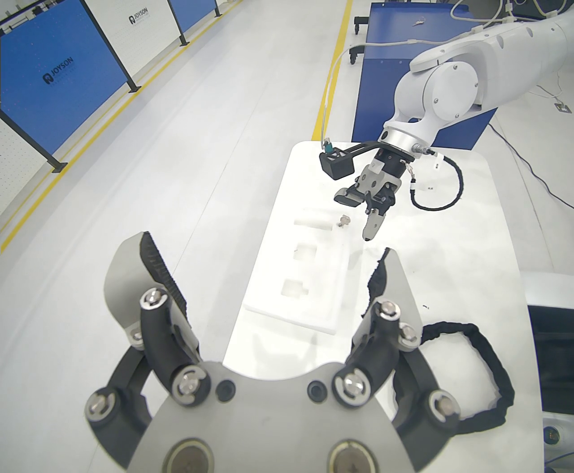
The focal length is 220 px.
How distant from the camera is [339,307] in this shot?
16.64 inches

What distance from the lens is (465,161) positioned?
0.608m

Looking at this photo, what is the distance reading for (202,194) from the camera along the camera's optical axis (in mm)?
1552

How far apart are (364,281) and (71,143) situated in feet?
10.490

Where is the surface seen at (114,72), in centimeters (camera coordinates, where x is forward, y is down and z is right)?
(242.6, -204.2, -194.9)

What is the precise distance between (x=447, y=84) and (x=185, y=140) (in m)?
2.073

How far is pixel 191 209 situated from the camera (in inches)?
58.80

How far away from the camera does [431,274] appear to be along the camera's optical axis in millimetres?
466

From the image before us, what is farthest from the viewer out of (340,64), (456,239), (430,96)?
(340,64)

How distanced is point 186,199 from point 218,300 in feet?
2.650

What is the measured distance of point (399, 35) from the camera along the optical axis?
0.653 meters

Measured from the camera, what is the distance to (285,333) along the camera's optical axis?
44.8 centimetres

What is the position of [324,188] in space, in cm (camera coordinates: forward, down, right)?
(63.7, -15.3, 14.9)

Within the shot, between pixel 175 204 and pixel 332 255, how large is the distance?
54.51 inches

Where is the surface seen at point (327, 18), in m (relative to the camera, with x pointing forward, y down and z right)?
(2.956, -3.287, 0.776)

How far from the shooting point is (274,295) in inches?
18.26

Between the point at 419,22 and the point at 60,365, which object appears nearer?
the point at 419,22

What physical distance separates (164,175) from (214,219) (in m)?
0.700

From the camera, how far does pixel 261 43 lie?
2.807 metres

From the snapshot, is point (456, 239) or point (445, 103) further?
point (456, 239)

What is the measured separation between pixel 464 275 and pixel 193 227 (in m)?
1.366

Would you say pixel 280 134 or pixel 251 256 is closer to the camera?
pixel 251 256

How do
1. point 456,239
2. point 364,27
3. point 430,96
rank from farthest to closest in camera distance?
point 364,27
point 456,239
point 430,96
